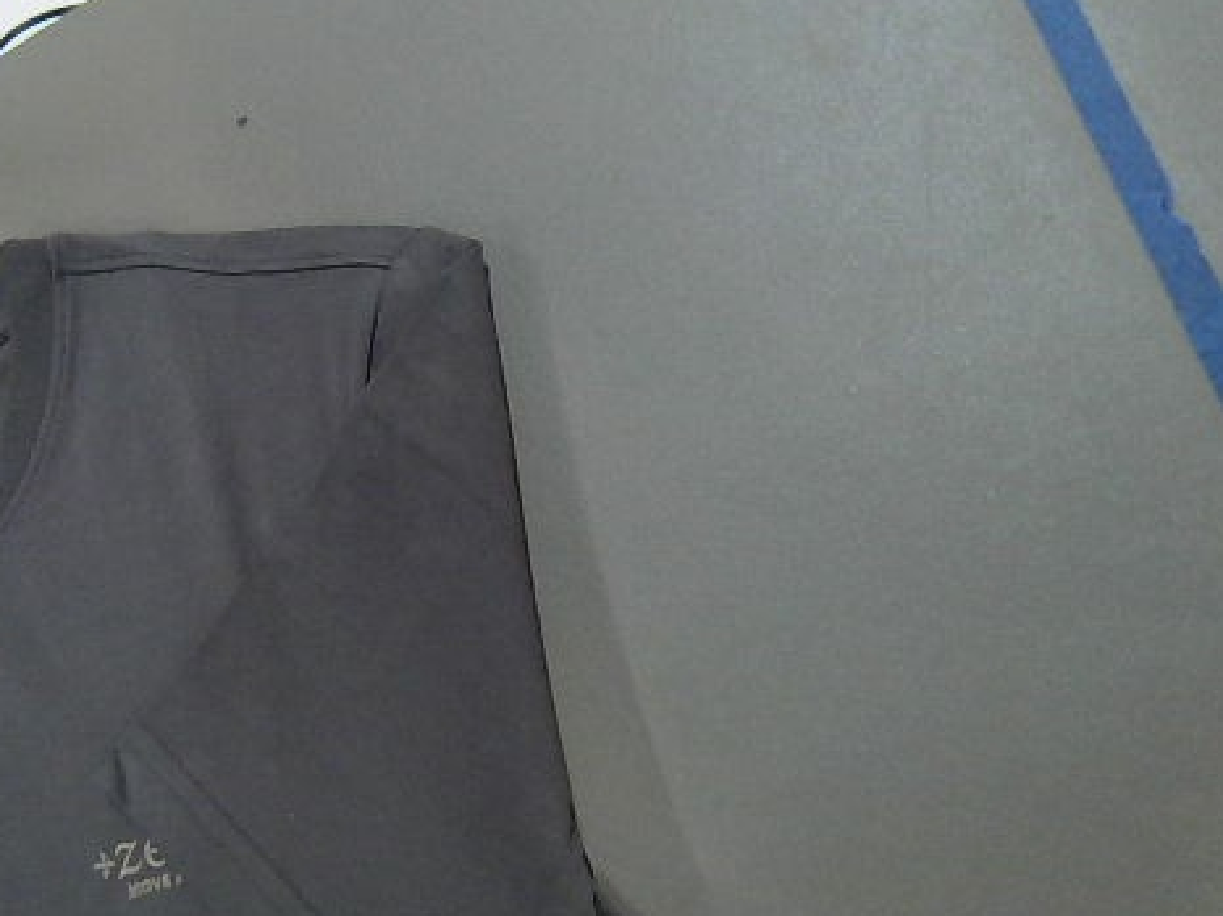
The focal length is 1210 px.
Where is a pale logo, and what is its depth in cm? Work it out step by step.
Location: (140, 867)
Edges: (114, 846), (159, 891)
Span in pixels = √((159 - 114)² + (891 - 846)²) = 64 px
Physical span ≈ 1.9 cm
Depth = focal length × physical span / span in pixels = 1210 × 1.9 / 64 = 35.9 cm
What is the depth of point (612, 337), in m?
0.33
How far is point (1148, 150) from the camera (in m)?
0.28
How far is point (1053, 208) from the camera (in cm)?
28.6
